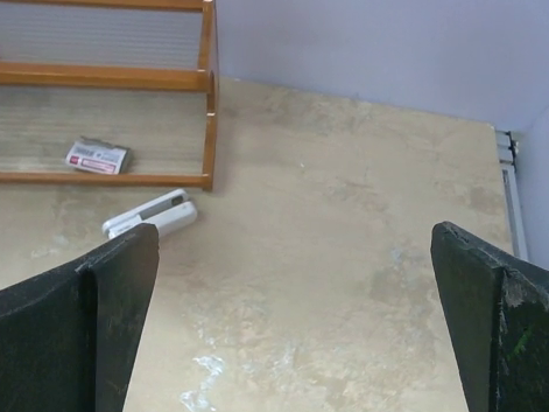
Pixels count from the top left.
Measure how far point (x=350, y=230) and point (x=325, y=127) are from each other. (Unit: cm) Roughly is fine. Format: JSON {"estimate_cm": 17}
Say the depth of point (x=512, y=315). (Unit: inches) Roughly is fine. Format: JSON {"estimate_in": 4}
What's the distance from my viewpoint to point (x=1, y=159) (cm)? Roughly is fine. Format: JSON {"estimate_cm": 60}
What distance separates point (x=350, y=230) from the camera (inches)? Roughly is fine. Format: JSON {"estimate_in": 23}
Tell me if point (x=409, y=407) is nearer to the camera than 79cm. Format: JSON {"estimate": true}
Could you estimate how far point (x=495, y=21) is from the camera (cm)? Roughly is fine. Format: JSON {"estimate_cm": 56}
